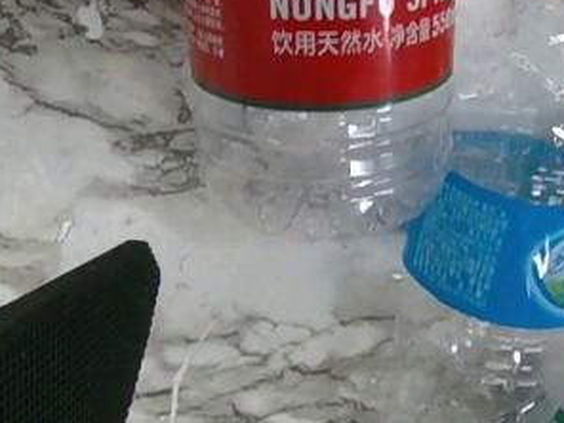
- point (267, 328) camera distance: 27 centimetres.
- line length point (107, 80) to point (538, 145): 12 centimetres.
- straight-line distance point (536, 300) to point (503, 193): 3 centimetres.
